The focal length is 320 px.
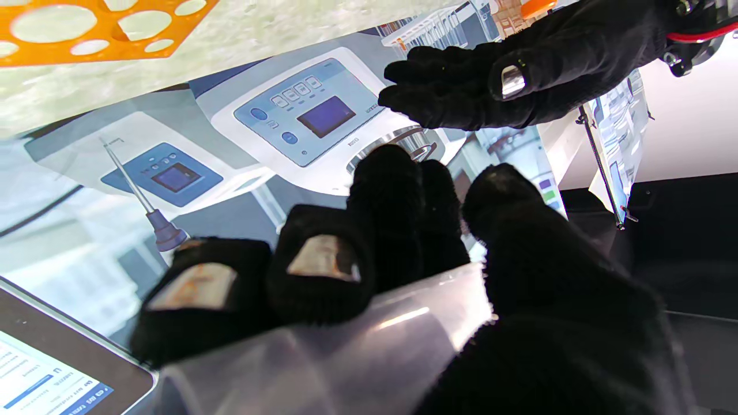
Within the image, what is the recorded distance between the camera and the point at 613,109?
66.54 inches

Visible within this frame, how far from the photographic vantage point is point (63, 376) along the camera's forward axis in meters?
0.40

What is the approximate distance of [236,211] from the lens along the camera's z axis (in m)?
0.55

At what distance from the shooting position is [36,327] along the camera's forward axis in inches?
15.30

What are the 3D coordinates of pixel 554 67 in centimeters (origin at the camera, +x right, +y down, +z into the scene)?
(9.7, -7.3, 16.2)

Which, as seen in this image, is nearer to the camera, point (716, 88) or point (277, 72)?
point (277, 72)

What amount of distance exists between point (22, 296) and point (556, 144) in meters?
2.82

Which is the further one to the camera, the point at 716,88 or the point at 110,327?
the point at 716,88

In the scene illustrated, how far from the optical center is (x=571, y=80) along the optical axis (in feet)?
0.57

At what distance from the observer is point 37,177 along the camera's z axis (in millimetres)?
405

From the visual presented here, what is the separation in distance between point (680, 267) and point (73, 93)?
4133 mm

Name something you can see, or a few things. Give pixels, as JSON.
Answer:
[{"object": "tube", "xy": [357, 346]}]

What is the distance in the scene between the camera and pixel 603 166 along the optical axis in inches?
57.88

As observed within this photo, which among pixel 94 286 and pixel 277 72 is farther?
pixel 277 72

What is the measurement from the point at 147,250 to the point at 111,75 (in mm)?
268

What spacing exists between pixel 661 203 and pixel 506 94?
13.947ft

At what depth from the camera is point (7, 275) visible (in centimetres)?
37.8

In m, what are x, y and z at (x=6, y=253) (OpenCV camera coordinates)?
(-0.446, 0.056, 0.380)
